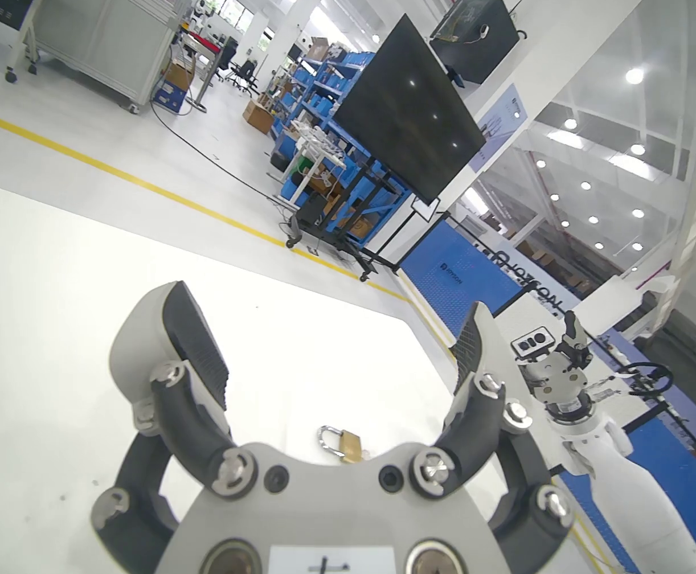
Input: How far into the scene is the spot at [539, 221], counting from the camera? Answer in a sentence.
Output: The camera is separated from the spot at [539, 221] by 8.8 metres.
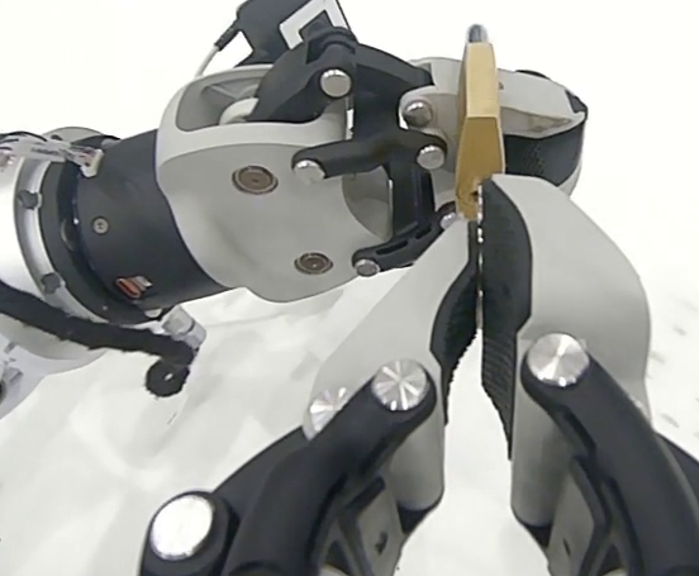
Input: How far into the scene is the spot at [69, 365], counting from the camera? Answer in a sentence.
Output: The camera is separated from the spot at [69, 365] by 0.2 metres.
